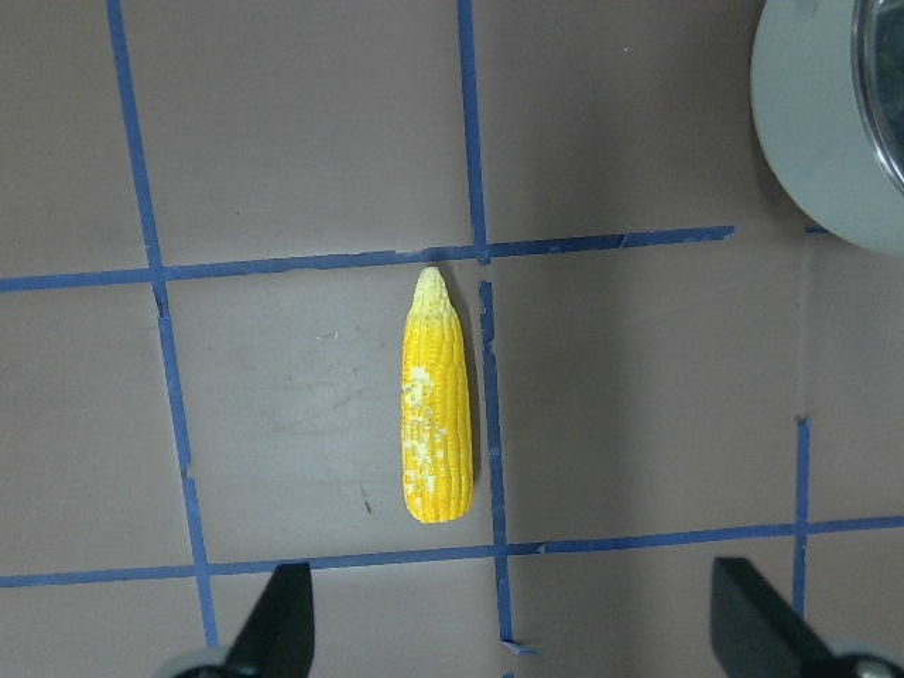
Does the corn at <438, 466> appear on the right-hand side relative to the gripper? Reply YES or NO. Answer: NO
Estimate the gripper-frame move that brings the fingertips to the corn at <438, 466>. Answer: left by 1.0 inches, down by 2.6 inches, forward by 12.1 inches
